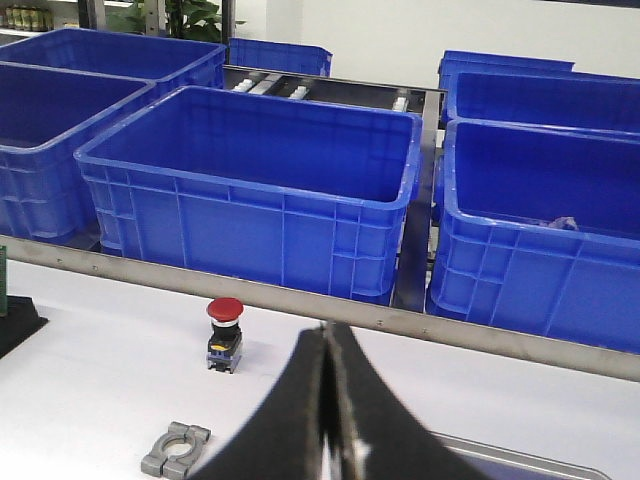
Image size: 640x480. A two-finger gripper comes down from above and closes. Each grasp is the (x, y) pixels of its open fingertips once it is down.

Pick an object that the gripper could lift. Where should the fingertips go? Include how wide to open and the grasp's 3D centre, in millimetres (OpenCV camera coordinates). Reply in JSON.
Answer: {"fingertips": [[196, 331], [252, 329]], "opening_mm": 59, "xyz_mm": [-99, 110, 531]}

